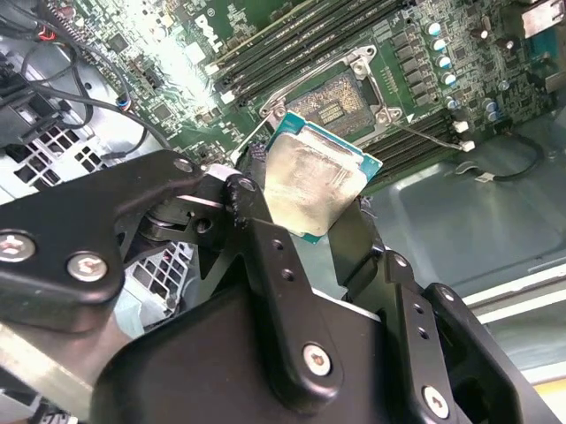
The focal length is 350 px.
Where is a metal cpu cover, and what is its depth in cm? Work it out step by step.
Pixel: (317, 172)
Opposite edges: (267, 157), (349, 204)
Size in pixels = sqrt((349 - 267)^2 + (204 - 157)^2) = 95 px
Real size ≈ 4.1 cm
Distance from the camera = focal length * real size / size in pixels = 350 * 4.1 / 95 = 15.1 cm
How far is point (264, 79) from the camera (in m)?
0.274
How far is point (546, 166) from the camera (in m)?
0.251
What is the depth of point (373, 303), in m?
0.104
